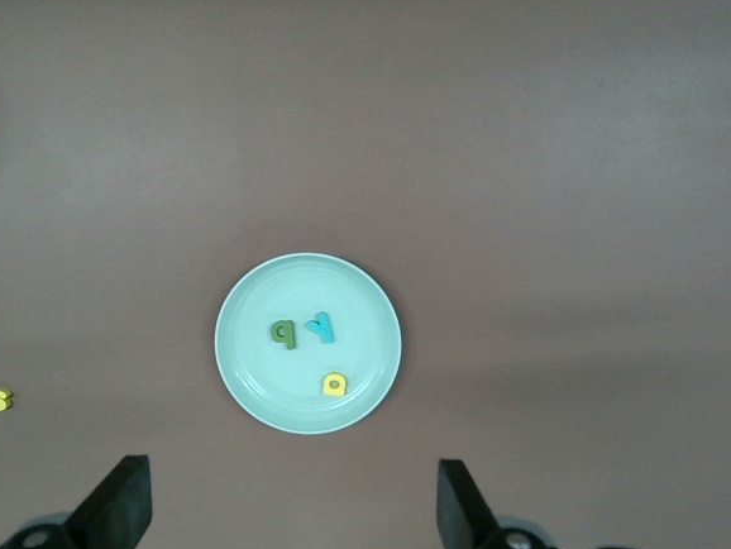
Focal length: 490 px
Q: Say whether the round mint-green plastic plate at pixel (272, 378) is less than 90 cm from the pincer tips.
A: yes
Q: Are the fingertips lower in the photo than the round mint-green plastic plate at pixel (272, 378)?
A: yes
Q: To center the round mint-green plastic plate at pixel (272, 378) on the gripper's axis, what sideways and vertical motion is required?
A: 5.1 cm left, 8.2 cm down
